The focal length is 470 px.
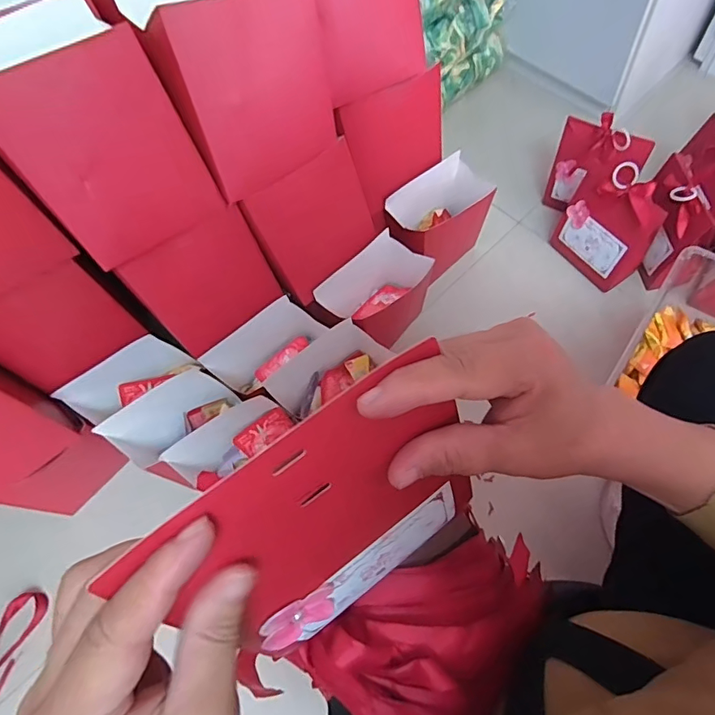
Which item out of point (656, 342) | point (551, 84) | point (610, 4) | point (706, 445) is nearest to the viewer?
point (706, 445)

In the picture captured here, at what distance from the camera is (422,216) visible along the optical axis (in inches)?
34.56

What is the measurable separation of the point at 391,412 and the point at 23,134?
46.8 cm

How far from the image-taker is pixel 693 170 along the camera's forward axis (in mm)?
803

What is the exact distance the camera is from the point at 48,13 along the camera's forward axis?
497mm

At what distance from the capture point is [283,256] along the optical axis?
0.65 meters

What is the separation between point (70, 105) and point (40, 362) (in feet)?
1.08

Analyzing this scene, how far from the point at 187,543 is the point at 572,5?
118.4 centimetres

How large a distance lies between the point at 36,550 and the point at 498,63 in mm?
1534

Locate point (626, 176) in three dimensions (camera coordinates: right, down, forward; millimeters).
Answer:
(434, -288, 733)

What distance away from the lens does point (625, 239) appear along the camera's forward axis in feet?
2.51

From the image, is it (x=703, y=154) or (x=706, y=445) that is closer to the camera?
(x=706, y=445)

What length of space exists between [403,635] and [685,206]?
0.77 metres

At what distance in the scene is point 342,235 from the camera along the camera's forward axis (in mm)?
679

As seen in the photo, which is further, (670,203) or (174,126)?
(670,203)

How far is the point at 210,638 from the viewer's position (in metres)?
0.18

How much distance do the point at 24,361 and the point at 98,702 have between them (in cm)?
60.2

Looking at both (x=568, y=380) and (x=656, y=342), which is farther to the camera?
(x=656, y=342)

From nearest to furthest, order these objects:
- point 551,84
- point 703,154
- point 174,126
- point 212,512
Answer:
point 212,512 → point 174,126 → point 703,154 → point 551,84

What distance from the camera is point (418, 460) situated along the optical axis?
20.4 centimetres

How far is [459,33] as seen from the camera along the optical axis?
0.97 meters

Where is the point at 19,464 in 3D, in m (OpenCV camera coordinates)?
(-0.430, 0.144, 0.657)

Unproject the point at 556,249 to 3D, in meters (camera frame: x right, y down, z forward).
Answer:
(0.391, -0.206, 0.891)
